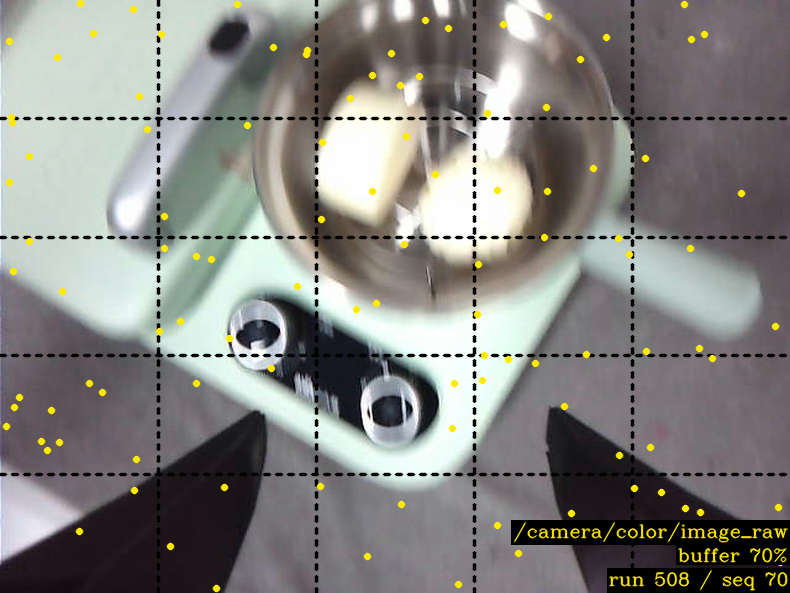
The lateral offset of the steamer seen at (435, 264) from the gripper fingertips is 14 mm to the right.
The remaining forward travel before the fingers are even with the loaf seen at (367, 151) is 162 mm.
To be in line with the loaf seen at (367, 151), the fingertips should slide 18 mm to the left.
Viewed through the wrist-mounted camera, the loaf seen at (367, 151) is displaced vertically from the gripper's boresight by 41 mm up.
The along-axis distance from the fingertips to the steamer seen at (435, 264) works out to 146 mm.
